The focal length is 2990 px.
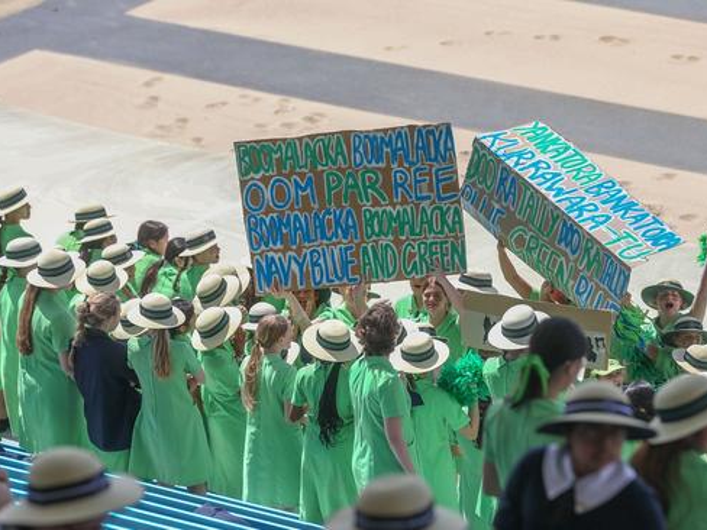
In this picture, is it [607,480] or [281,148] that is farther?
[281,148]

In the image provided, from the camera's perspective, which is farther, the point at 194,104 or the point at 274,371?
the point at 194,104

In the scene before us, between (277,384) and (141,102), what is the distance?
64.6 ft

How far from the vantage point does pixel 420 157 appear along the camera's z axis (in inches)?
703

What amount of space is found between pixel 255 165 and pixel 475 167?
1.50 metres

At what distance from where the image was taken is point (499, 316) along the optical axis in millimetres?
16297

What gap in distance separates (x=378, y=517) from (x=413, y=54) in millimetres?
28542

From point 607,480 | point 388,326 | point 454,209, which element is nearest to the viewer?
point 607,480

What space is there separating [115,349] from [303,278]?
161cm

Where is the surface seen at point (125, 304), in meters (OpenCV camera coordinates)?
(-1.37, 0.24, 17.94)

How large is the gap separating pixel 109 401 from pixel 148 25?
23.4 meters

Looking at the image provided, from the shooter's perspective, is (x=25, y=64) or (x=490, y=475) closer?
(x=490, y=475)

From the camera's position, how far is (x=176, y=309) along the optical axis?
1662 cm

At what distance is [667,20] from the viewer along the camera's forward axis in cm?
3811

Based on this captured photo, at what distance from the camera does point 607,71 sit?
116 ft

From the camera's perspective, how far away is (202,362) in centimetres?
1708

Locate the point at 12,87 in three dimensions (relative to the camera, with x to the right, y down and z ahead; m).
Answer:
(-4.20, -2.19, 36.81)

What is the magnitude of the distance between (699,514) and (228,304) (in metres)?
8.83

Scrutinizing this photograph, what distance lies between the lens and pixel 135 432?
17355mm

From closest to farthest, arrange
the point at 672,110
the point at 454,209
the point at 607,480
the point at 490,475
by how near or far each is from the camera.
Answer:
the point at 607,480 < the point at 490,475 < the point at 454,209 < the point at 672,110

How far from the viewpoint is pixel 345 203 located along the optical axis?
1811 cm

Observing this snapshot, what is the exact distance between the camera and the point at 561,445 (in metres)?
9.49

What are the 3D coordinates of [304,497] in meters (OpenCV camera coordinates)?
(-0.27, 1.27, 16.37)
